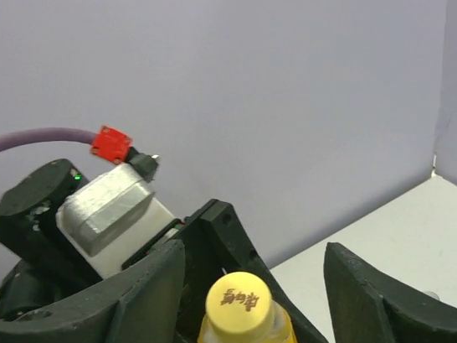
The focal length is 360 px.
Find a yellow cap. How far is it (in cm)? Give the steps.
Location: (239, 298)
Endpoints: (209, 320), (271, 299)
Apparent size = √((271 - 209)² + (320 - 299)²) = 65 px
True size ≈ 2.8 cm
Distance from the camera = focal length × true size / apparent size = 360 × 2.8 / 65 = 15.5 cm
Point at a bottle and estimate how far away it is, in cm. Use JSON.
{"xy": [246, 341], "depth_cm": 15.8}
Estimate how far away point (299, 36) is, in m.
0.601
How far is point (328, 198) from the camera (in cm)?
83.5
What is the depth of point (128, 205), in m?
0.189
